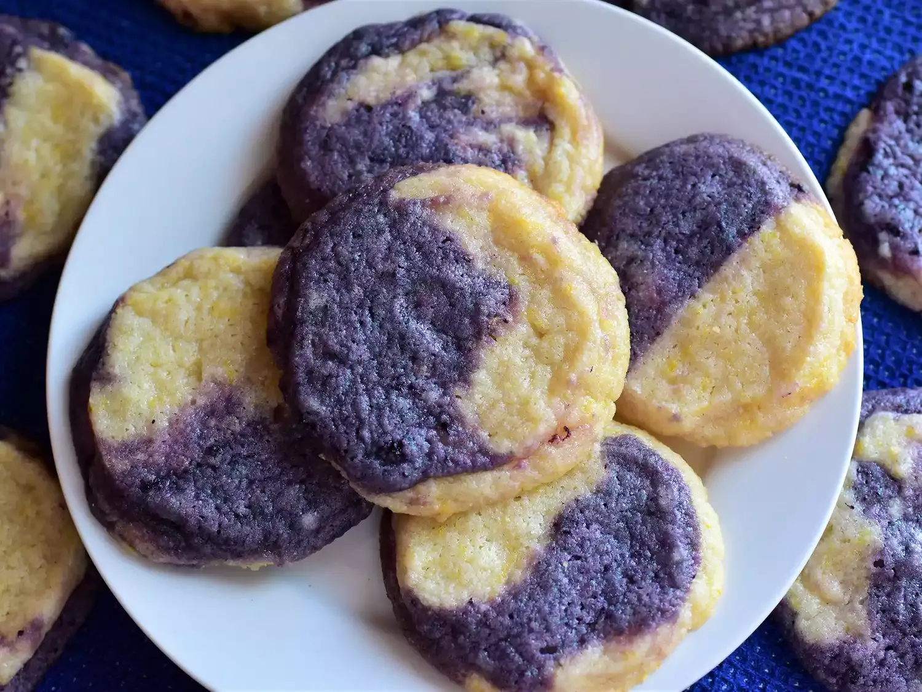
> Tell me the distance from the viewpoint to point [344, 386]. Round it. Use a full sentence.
In camera coordinates, point [344, 386] has a depth of 25 cm.
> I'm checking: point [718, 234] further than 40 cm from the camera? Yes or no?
no
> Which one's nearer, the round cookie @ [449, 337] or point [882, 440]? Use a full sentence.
Between the round cookie @ [449, 337] and point [882, 440], the one that comes first in depth is the round cookie @ [449, 337].
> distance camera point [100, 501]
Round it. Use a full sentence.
The z-distance from the camera to point [100, 501] is 26 cm.
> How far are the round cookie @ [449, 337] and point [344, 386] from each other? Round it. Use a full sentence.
Going straight from the round cookie @ [449, 337] to point [344, 386] covers 2 cm.
